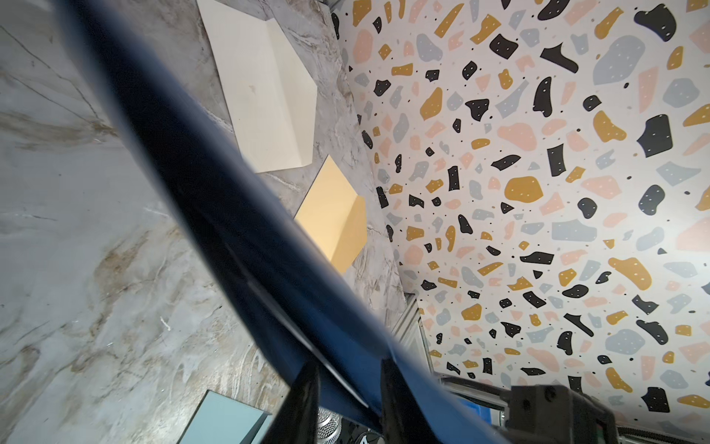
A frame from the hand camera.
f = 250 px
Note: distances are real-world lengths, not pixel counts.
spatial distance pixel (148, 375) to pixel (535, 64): 69.4cm.
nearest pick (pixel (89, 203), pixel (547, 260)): Pixel (89, 203).
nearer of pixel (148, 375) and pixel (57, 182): Pixel (57, 182).
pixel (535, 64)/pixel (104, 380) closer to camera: Pixel (104, 380).
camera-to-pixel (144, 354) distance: 25.3cm.
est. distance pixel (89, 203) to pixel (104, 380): 15.4cm.
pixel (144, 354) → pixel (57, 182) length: 16.8cm.
